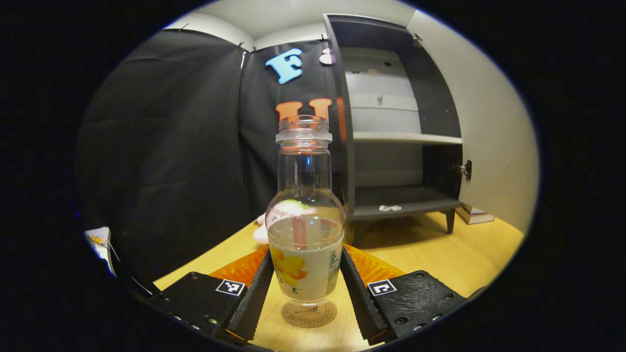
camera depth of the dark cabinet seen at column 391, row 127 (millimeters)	565
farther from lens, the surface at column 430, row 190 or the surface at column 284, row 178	surface at column 430, row 190
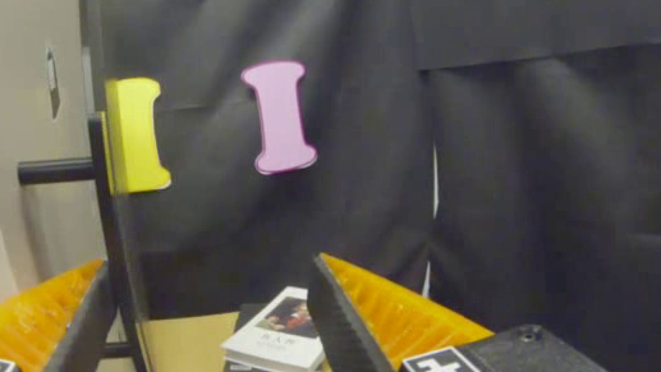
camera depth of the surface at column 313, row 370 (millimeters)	519
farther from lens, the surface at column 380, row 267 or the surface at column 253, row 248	surface at column 380, row 267
